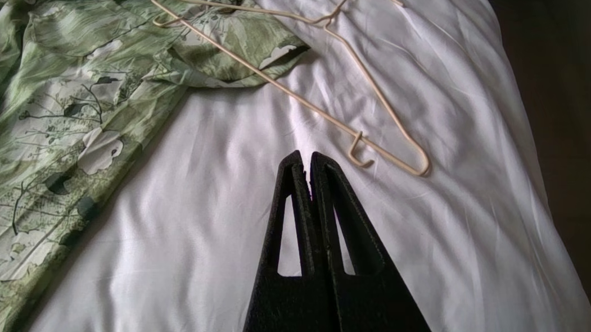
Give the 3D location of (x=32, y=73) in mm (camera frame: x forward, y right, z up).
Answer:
(383, -287, 102)

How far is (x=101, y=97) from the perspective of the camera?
370 millimetres

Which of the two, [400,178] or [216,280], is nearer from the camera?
[216,280]

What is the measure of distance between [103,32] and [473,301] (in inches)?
18.90

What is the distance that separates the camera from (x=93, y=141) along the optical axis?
0.329 m

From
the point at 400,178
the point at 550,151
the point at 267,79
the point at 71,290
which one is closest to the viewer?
the point at 71,290

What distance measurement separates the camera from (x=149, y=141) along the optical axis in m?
0.345

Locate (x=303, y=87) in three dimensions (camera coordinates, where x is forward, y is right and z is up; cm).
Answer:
(39.0, 0.9, 8.3)

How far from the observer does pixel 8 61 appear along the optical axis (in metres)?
0.402

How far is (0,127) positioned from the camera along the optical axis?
0.348m

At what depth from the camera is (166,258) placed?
283mm

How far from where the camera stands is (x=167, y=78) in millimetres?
368

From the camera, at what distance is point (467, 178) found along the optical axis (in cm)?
33.1

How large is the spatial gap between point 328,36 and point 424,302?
311 mm

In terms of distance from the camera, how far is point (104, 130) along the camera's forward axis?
335 mm

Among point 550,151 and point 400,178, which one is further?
point 550,151

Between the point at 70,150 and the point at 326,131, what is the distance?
0.241 metres

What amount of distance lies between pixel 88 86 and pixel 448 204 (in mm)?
374

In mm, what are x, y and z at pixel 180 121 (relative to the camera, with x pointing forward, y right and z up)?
(363, -116, 45)

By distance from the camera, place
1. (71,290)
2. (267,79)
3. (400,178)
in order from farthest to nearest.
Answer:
(267,79)
(400,178)
(71,290)

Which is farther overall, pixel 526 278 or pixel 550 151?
pixel 550 151

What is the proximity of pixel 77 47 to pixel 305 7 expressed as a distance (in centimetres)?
28.2

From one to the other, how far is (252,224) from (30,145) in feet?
0.786
